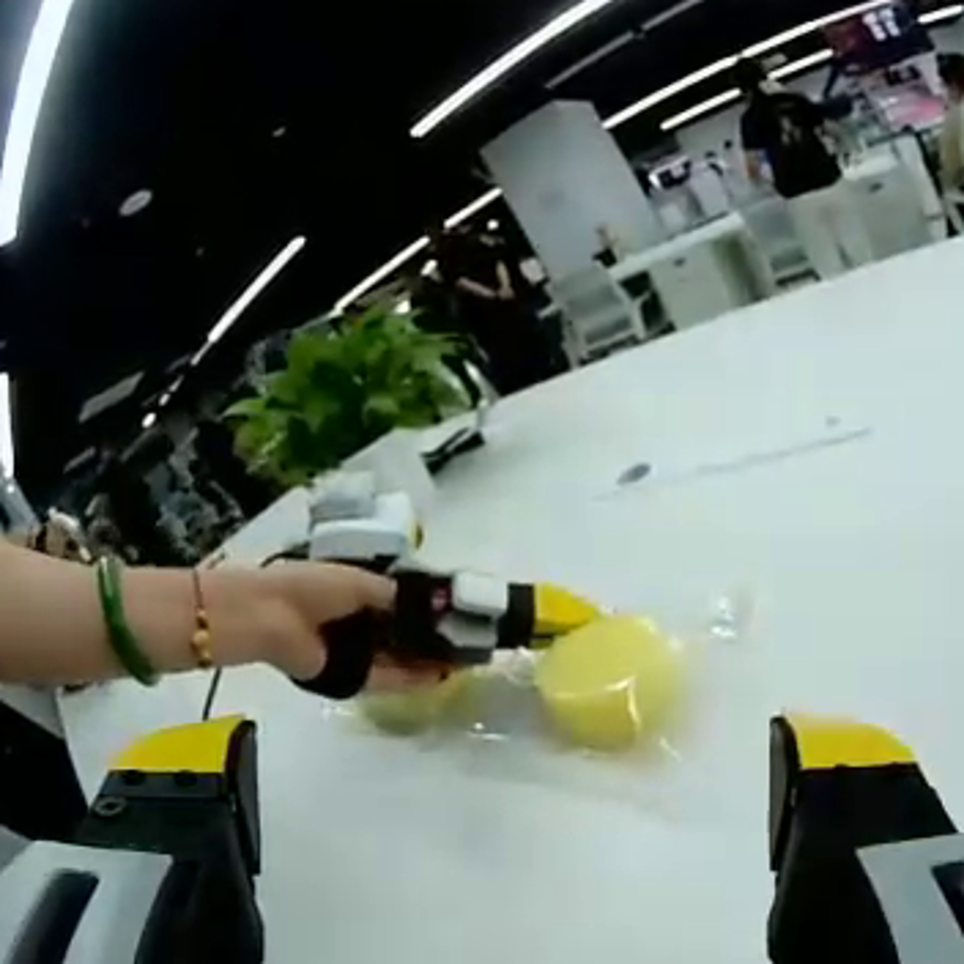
If someone pokes the right side of the potted plant from the camera's perspective, does it slide farther or closer with respect to the rounded yellow silicone block at (612, 675)?
Answer: farther
Rotate this picture by 180°. Which side is the potted plant on relative to the rounded yellow silicone block at (612, 675), right or left?
Answer: right
Would you advise leaving a smaller empty area for the potted plant than for the rounded yellow silicone block at (612, 675) on a desk?
Answer: no
To describe the potted plant compared to the rounded yellow silicone block at (612, 675) in real life, which word is inaccurate, smaller or bigger?
Answer: smaller
